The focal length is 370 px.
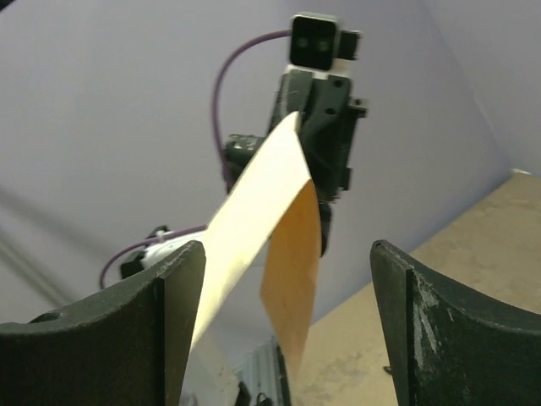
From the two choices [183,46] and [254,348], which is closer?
[183,46]

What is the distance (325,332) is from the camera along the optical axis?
0.838 m

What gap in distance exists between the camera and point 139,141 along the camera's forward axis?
2.653ft

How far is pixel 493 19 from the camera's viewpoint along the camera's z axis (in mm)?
618

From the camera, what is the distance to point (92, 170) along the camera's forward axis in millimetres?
820

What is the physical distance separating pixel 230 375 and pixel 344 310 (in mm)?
344

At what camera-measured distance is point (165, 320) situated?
0.114m

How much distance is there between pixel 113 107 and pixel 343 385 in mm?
722

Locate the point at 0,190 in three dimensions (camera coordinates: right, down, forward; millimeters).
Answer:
(-583, -26, 821)

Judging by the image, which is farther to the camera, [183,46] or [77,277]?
[77,277]

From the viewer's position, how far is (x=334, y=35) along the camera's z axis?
0.305 metres

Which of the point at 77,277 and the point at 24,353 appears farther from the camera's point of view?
the point at 77,277

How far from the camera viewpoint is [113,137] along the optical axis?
0.804 meters

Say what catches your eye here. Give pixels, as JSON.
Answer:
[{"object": "bent sheet", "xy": [256, 212]}]

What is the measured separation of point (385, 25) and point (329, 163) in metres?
0.628

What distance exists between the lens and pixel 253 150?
387mm

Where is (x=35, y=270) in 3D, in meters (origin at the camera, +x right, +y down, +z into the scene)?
(-0.541, 0.155, 0.867)

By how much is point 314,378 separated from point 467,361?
0.733 m
